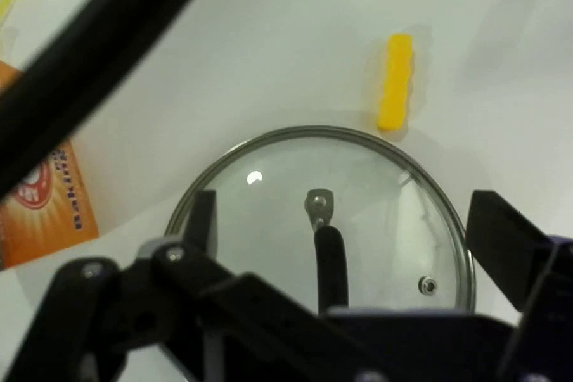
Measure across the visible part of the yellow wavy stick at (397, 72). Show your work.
Actual size ≈ 5.5 cm
Edges: (389, 131), (403, 33)
Size in pixels = √((403 - 389)² + (131 - 33)²) = 99 px
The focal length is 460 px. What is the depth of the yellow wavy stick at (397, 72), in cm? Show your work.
Distance from the camera = focal length × actual size / size in pixels = 460 × 5.5 / 99 = 25.6 cm
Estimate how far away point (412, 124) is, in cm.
26.6
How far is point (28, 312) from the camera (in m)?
0.26
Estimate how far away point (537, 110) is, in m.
0.27
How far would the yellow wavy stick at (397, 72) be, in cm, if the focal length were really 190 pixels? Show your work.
Distance from the camera = focal length × actual size / size in pixels = 190 × 5.5 / 99 = 10.6 cm
